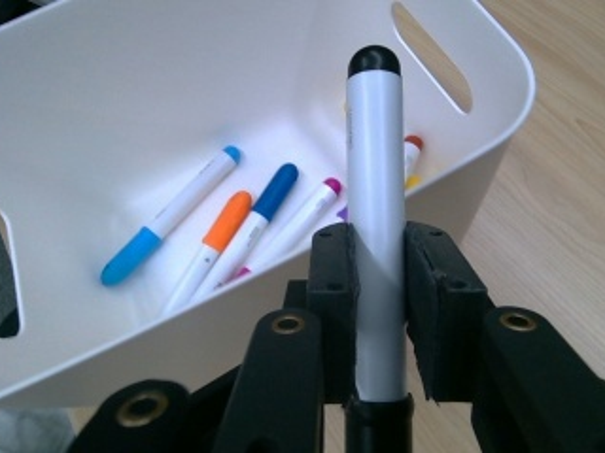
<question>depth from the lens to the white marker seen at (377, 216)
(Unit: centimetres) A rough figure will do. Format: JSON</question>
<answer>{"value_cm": 10}</answer>
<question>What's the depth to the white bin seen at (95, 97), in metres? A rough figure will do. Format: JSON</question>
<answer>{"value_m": 0.25}</answer>
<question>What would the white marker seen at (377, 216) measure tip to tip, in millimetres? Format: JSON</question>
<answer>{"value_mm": 88}</answer>
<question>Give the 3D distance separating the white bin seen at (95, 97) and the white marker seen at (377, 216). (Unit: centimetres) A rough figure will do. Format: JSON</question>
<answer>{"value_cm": 24}</answer>
